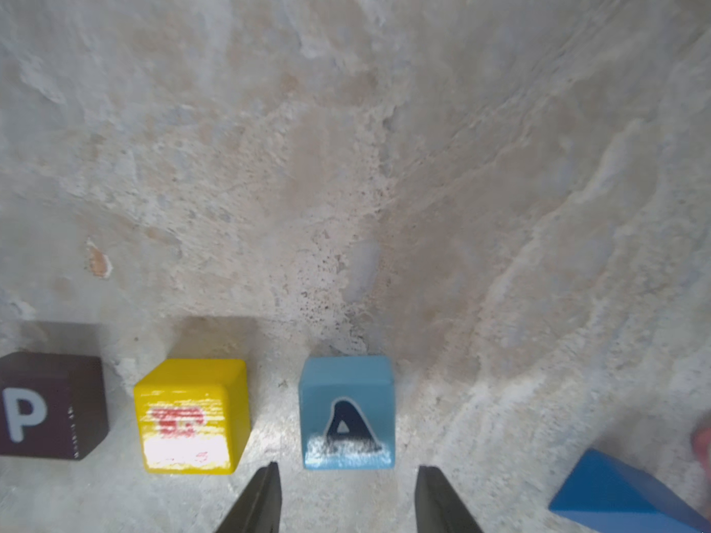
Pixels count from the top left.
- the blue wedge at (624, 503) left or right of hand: Right
